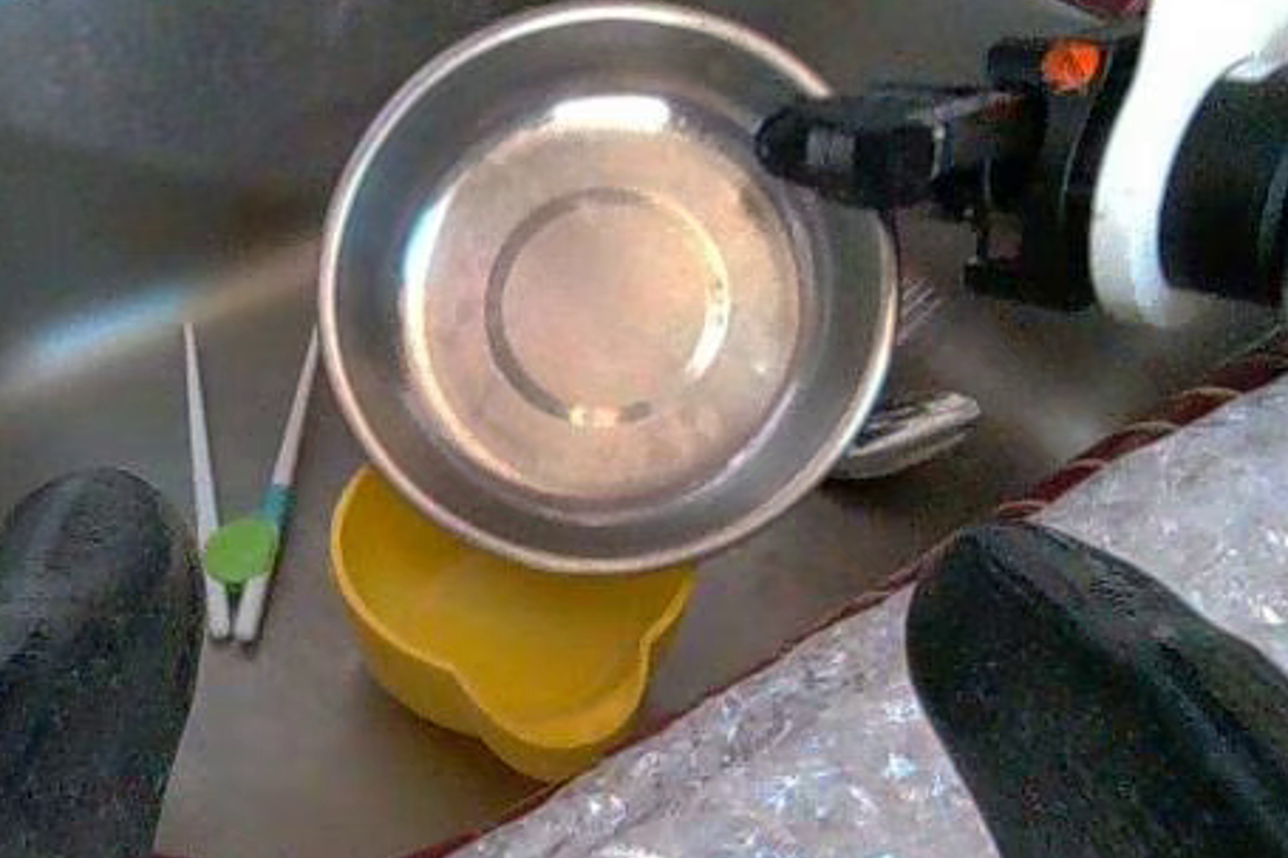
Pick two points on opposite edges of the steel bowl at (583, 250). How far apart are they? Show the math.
Actual size: about 16.7 cm
Edges: (484, 29), (718, 548)
Size in the image = sqrt((718 - 484)^2 + (548 - 29)^2) = 569 px
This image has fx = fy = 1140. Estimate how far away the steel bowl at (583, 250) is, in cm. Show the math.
Depth = focal length * actual size / size in the image = 1140 * 16.7 / 569 = 33.5 cm
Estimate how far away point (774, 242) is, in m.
0.334
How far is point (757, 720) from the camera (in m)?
0.151
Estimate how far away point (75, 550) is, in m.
0.086
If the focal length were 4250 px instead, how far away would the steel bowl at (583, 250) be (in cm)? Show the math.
Depth = focal length * actual size / size in the image = 4250 * 16.7 / 569 = 124.7 cm
